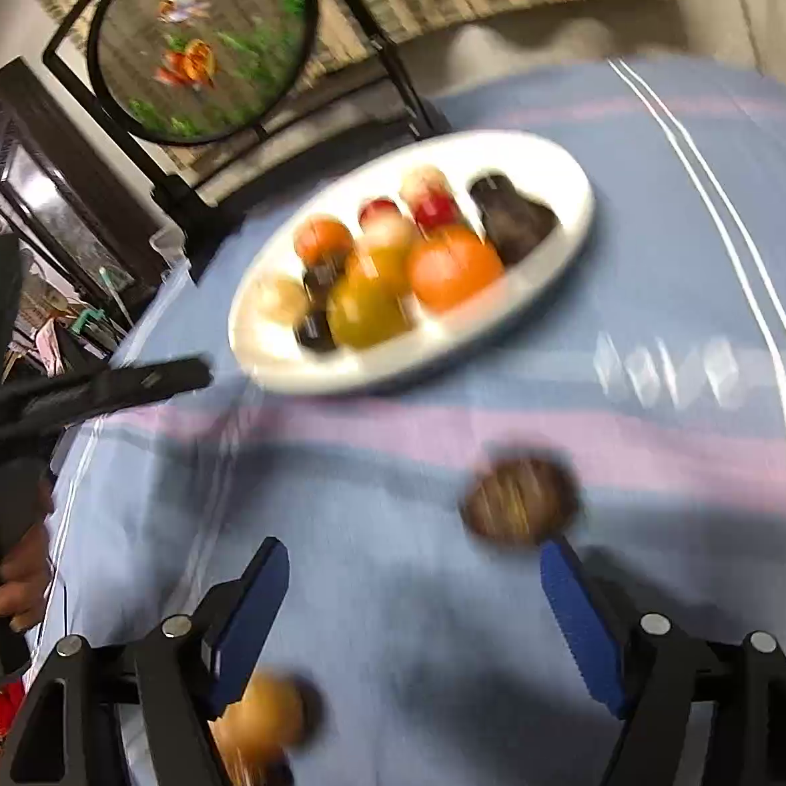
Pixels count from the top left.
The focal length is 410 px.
If the gripper is at the image centre, which way, right or left, must it move in the image to reach the white oval plate seen at [539, 167]?
Right
Would shoving the white oval plate seen at [539, 167] rightward bring it closer to the middle of the picture?
No
